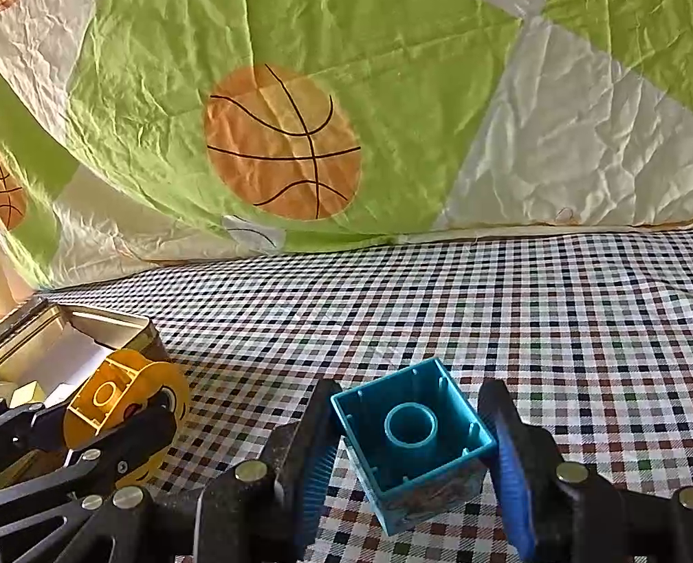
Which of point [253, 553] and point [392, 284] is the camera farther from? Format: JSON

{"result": "point [392, 284]"}

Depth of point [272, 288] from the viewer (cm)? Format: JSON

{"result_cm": 40.8}

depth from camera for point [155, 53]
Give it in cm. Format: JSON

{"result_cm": 35.8}

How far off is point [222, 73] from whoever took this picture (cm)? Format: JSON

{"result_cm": 35.7}

